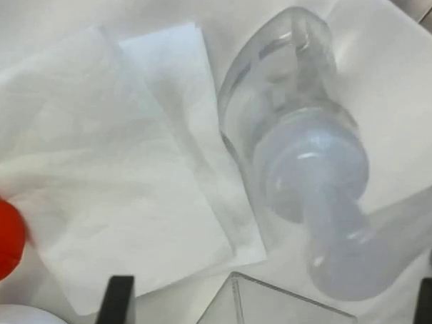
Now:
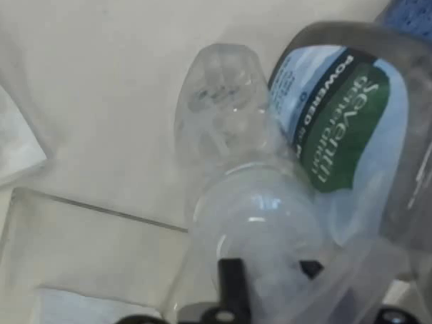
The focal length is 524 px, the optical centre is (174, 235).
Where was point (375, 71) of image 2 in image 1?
out of view
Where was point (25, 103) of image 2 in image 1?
[261, 219]
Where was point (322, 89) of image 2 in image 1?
out of view
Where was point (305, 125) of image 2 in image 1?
out of view
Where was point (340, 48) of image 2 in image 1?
out of view
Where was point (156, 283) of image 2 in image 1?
out of view
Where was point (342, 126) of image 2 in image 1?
out of view
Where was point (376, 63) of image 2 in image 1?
out of view
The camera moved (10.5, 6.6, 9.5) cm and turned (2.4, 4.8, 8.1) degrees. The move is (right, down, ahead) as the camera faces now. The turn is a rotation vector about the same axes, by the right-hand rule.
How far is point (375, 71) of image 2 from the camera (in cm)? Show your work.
Same point in image 1: out of view, so can't triangulate
Estimated depth ≈ 20.1 cm
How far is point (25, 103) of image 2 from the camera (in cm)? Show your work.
Same point in image 1: (261, 219)
Lens distortion: small
Without the rotation = (261, 219) rotated by (-2.4, -4.8, -8.1) degrees = (215, 232)
Disparity in x = 215 − 25 = 190 px
Pixels from centre = 215 − 174 = 41 px
Depth = (focal length × move right − pixels from centre × move ahead) ÷ disparity = (524 × 10.5 − 41 × 9.5) ÷ 190 = (5502 − 389.5) ÷ 190 = 5112.5 ÷ 190 = 26.9 cm
